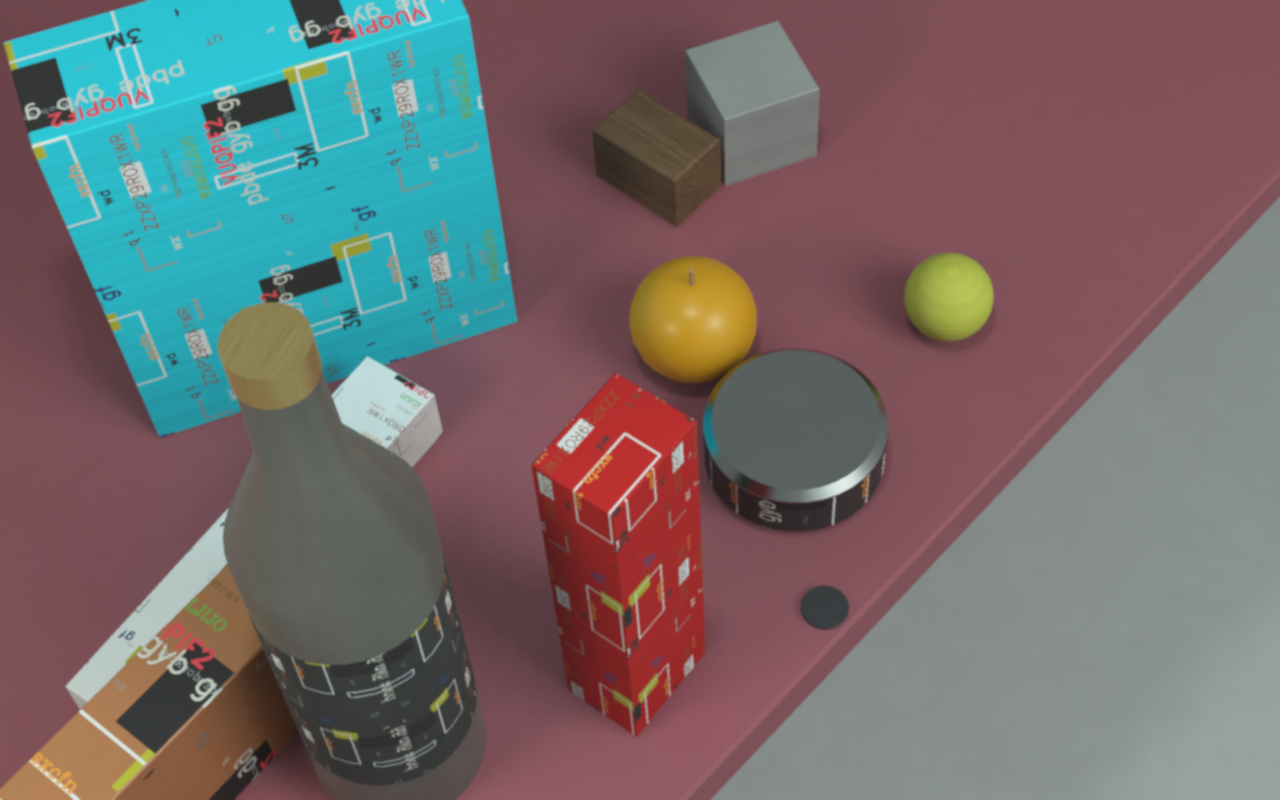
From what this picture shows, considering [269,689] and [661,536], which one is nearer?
[661,536]

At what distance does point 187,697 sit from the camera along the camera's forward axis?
81.6cm

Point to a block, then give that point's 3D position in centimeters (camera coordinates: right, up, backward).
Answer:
(657, 157), at (0.9, 12.2, -102.1)

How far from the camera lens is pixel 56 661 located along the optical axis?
92.0cm

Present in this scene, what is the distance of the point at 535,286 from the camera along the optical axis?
1027 millimetres

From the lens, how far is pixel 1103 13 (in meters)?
1.115

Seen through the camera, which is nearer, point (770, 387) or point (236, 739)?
point (236, 739)

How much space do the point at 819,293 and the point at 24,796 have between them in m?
0.449

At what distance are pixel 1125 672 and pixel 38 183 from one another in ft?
3.573

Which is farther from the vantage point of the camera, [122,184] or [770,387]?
[770,387]

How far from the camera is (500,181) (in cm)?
106.7

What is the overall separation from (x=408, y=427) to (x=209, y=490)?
104 mm

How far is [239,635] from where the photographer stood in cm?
83.1

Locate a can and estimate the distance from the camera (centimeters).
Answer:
[795,439], 92.8 centimeters

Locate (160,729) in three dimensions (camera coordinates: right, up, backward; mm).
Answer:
(-191, -131, -809)

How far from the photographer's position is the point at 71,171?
0.826 metres

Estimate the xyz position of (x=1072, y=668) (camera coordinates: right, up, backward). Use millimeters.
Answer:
(381, -237, -1794)

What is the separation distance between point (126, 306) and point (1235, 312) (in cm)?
136.8

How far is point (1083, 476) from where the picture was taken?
6.244 ft
